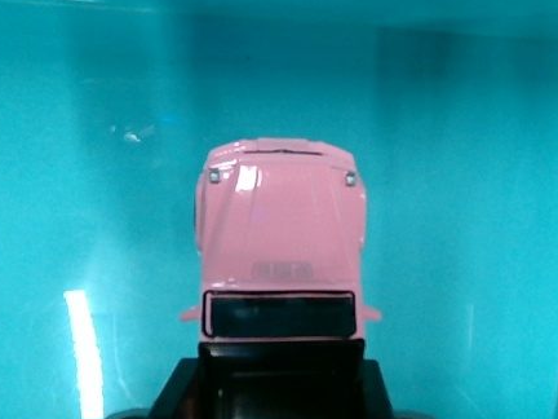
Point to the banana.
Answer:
Banana not found
